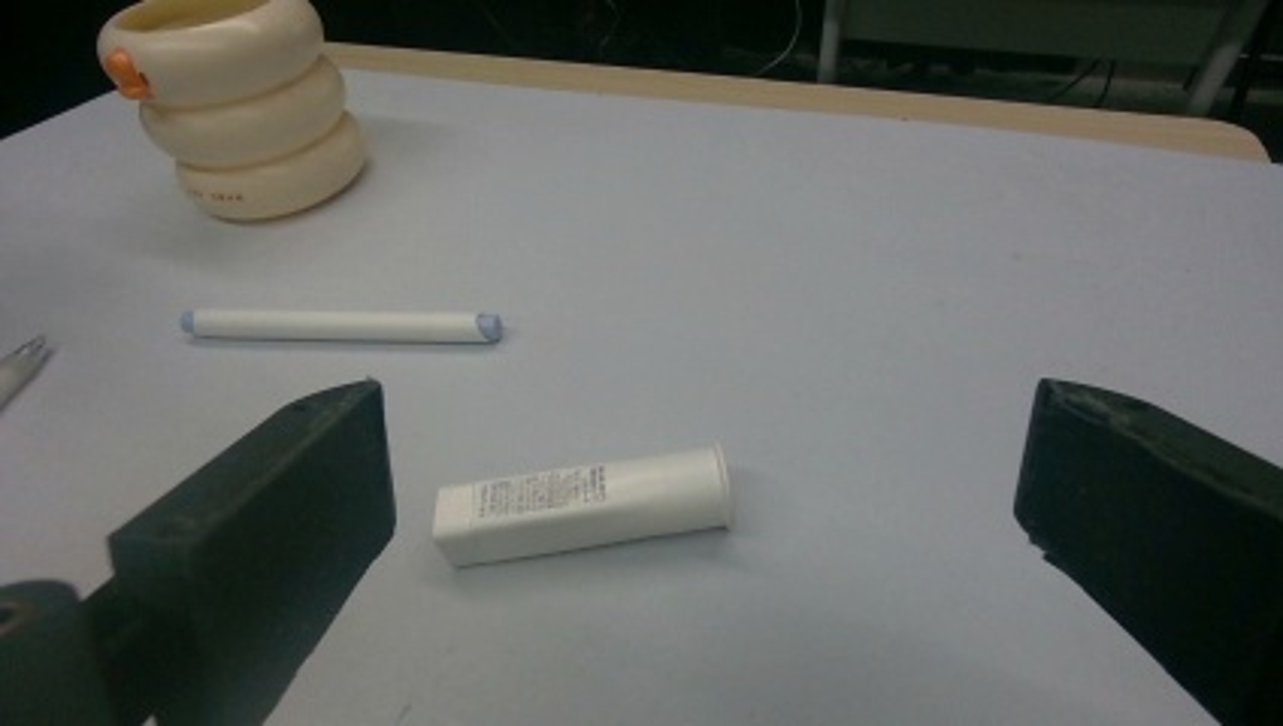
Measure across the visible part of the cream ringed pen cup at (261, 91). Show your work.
Actual size ≈ 9.7 cm
Edge pixels: (148, 135), (332, 64)
Size in the image = √((332 - 148)² + (135 - 64)²) = 197 px
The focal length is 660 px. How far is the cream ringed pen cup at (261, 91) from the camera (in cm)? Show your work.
Distance from the camera = focal length · actual size / size in the image = 660 · 9.7 / 197 = 32.5 cm
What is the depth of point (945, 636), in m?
0.177
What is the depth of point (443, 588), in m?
0.199
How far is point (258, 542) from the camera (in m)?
0.062
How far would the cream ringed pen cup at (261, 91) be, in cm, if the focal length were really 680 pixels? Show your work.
Distance from the camera = focal length · actual size / size in the image = 680 · 9.7 / 197 = 33.5 cm
